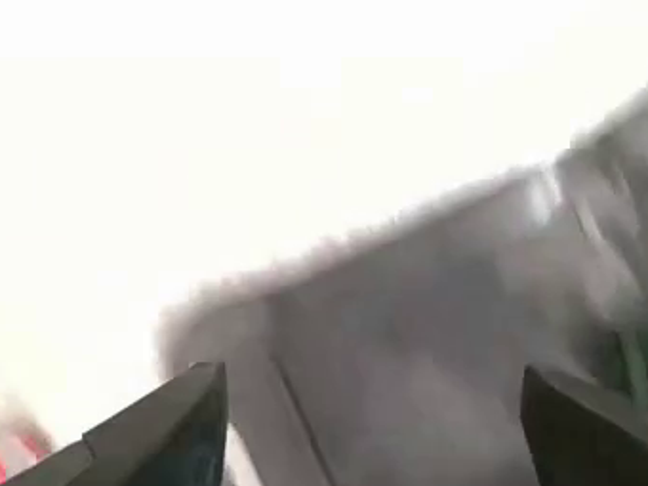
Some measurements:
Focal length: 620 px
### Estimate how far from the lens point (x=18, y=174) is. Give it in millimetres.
About 305 millimetres.

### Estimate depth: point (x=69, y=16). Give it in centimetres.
About 30.2 centimetres.

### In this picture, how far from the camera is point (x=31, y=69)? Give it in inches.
About 12.0 inches.

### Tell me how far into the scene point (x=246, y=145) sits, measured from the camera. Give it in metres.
About 0.281 metres.

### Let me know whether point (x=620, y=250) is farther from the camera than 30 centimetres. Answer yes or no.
No.

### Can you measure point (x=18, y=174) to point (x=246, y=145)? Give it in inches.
About 4.7 inches.

